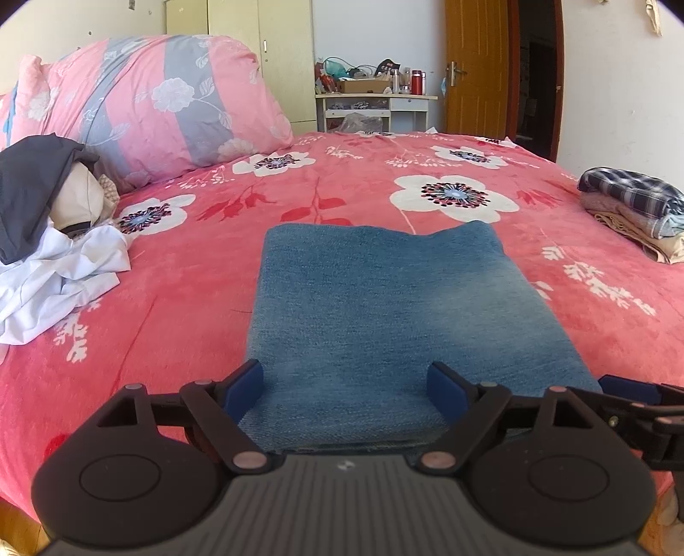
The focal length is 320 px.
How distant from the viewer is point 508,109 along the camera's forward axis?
2.24 metres

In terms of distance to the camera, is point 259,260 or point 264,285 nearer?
point 264,285

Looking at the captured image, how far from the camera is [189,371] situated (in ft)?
0.72

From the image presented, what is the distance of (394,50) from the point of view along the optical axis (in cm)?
200.8

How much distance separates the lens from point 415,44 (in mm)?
1973

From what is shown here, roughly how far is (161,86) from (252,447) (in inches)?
36.38

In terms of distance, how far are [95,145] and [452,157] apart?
97.8cm

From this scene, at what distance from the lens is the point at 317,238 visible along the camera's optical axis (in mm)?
242

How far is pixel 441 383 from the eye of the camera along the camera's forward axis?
123mm

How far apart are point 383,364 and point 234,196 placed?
528 mm

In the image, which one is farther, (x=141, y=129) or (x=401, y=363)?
(x=141, y=129)

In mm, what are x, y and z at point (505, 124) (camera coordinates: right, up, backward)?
(1443, 1507, -2311)

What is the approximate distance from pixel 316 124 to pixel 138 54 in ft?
5.18

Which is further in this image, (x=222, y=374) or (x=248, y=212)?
(x=248, y=212)

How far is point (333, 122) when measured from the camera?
2034mm

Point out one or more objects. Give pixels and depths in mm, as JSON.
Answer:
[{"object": "blue denim-like garment", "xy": [384, 316], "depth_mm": 203}, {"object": "cluttered desk", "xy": [376, 98], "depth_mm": 1960}, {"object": "red flowered bedspread", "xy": [577, 308], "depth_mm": 256}]

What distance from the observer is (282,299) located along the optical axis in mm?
200

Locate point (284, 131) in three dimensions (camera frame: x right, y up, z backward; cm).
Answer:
(-19.2, 51.5, -91.6)
